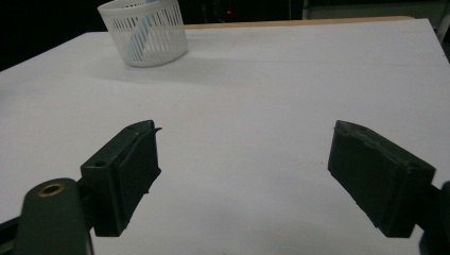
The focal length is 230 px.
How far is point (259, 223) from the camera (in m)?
0.15
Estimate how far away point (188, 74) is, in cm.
33.9
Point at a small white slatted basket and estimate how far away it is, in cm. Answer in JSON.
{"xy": [144, 23], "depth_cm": 33.7}
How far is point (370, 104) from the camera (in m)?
0.22
